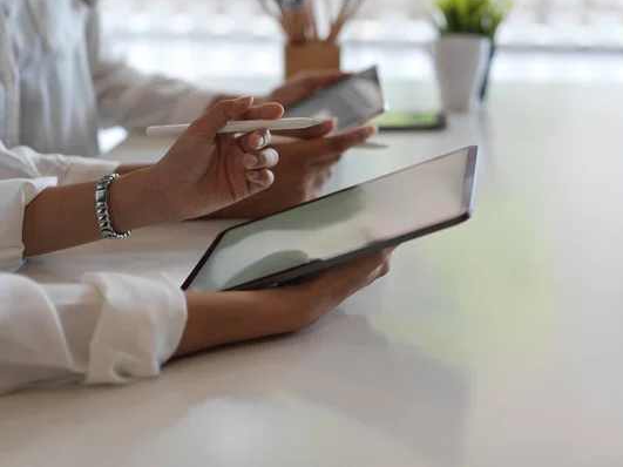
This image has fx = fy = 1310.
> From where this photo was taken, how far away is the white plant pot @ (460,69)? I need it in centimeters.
223.0
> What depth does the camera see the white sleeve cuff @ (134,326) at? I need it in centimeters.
101.4
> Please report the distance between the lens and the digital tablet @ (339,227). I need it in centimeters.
114.0
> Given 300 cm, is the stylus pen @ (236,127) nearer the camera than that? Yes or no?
Yes
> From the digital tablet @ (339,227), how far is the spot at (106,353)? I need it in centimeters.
24.2
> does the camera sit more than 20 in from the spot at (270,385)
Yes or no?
Yes
